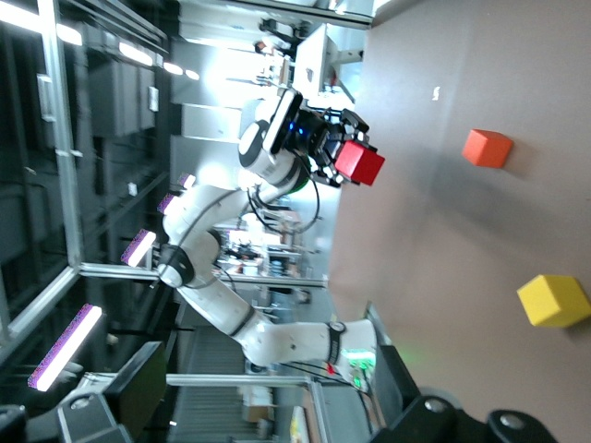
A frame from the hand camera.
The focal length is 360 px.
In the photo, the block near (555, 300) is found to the right of the gripper.
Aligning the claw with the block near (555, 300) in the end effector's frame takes 12.7 in to the right and 2.5 in down.
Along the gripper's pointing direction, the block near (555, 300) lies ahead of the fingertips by 9.9 in.
